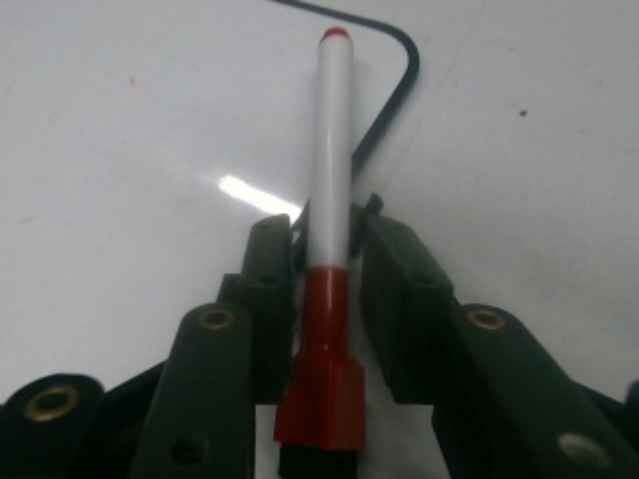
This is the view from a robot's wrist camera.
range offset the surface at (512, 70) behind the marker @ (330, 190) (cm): 4.2
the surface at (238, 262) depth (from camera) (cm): 11.6
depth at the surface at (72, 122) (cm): 14.5
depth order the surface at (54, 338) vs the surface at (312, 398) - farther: surface at (54, 338)
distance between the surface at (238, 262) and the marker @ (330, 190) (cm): 3.4
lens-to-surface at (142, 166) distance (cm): 13.3
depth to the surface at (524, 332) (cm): 6.8
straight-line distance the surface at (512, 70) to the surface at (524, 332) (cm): 10.6
